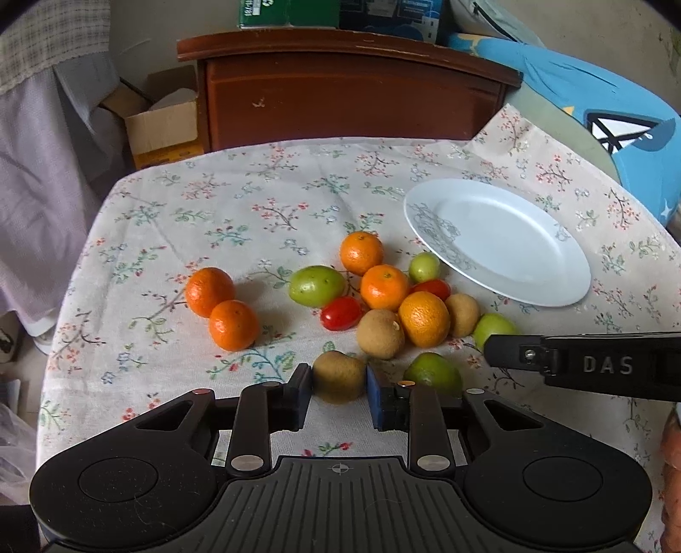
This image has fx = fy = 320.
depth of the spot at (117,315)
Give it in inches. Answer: 7.3 inches
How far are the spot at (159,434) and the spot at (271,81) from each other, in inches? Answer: 15.1 inches
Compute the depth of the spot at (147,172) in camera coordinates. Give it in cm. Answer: 32.0 centimeters
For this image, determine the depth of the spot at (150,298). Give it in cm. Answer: 20.2 centimeters
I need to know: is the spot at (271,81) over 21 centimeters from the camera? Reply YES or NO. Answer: YES
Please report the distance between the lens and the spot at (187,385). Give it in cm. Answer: 16.0 centimeters
